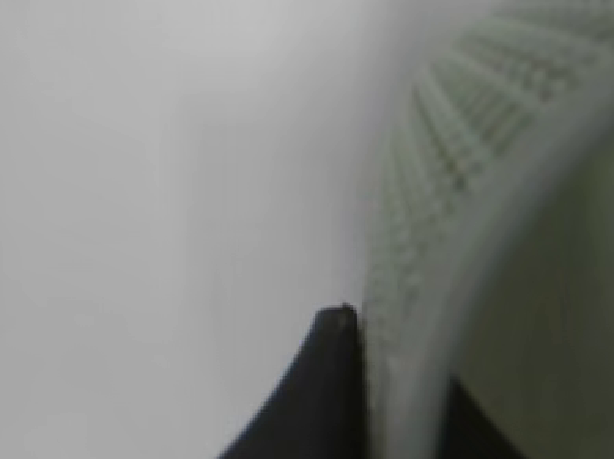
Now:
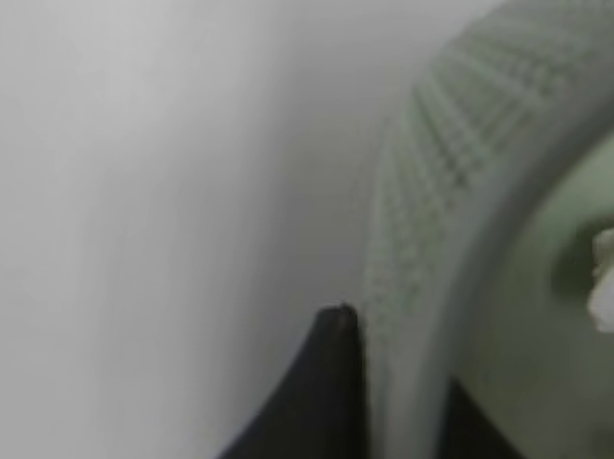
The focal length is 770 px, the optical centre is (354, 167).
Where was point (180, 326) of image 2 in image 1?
[350, 248]
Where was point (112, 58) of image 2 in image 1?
out of view
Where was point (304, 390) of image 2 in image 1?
on the gripper
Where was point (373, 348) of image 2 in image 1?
on the gripper
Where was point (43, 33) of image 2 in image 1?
out of view
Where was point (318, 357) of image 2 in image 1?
on the gripper
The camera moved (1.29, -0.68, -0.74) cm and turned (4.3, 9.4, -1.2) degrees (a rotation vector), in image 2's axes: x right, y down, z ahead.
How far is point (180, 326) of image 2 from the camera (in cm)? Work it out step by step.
In image 1: (350, 248)
Lens distortion: small
Without the rotation = (350, 248) rotated by (-4.3, -9.4, 1.2) degrees = (219, 307)
Shift in x = 219 - 180 = 39 px
Pixels from centre = 219 - 354 = -135 px
Depth = (focal length * move right - pixels from centre * move ahead) / shift = (770 * 1.29 - (-135) * (-0.74)) / 39 = (993.3 - 99.9) / 39 = 893.4 / 39 = 22.9 cm
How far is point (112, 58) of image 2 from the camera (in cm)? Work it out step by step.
In image 1: out of view, so can't triangulate
Estimated depth ~ 21.6 cm
